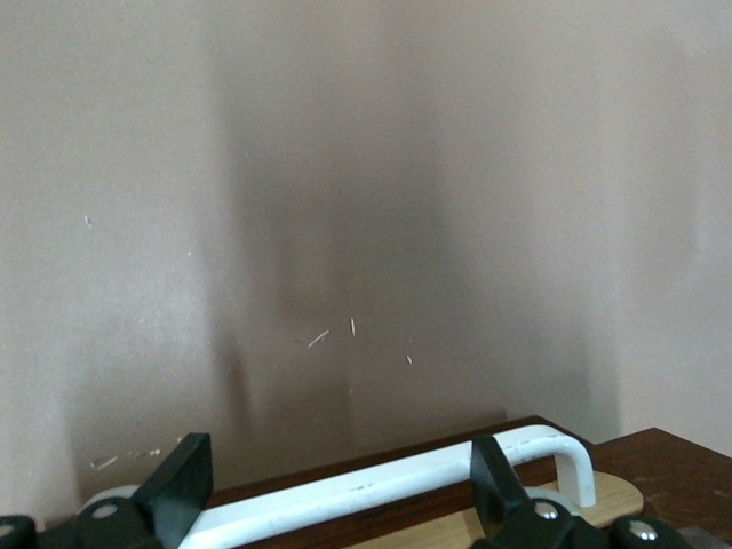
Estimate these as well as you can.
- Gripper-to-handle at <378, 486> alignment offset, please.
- right by 0.5 inches, then down by 0.4 inches
